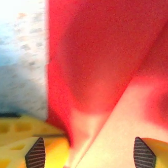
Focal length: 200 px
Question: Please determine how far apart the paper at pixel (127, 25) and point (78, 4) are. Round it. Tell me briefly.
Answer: Just about 3 centimetres.

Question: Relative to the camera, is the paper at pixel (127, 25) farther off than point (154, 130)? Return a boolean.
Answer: False

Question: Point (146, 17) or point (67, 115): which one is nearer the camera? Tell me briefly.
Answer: Should be point (146, 17).

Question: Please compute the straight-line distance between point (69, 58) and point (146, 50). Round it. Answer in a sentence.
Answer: They're about 4 centimetres apart.

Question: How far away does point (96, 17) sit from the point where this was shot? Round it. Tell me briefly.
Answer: Approximately 9 centimetres.

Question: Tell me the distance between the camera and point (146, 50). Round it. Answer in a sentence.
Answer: It's about 9 centimetres away.

